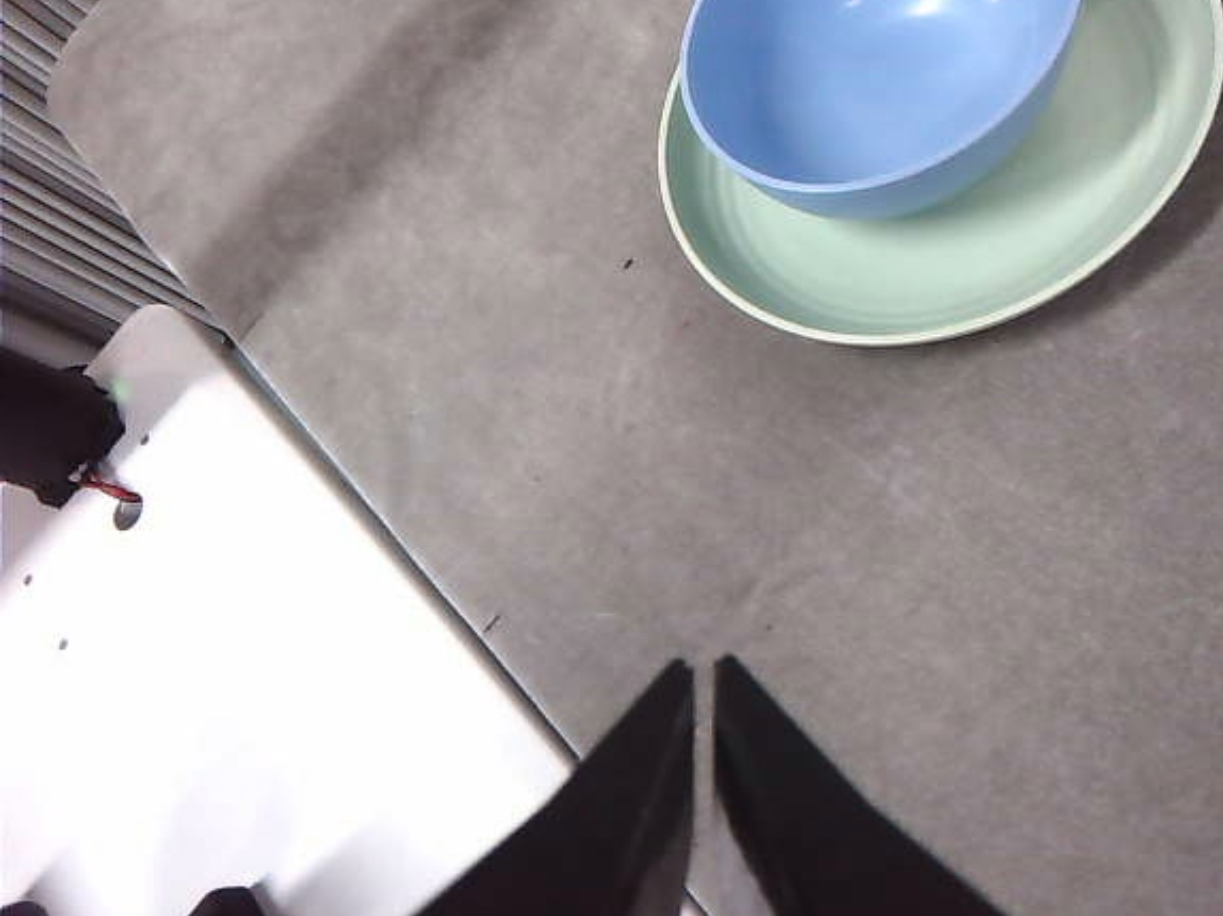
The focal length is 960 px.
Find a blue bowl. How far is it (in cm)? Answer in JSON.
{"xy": [885, 62], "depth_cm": 37.4}
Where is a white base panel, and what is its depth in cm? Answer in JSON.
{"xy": [235, 676], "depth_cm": 41.8}
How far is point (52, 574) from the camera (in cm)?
48.6
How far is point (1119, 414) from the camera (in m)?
0.307
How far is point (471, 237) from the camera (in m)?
0.444
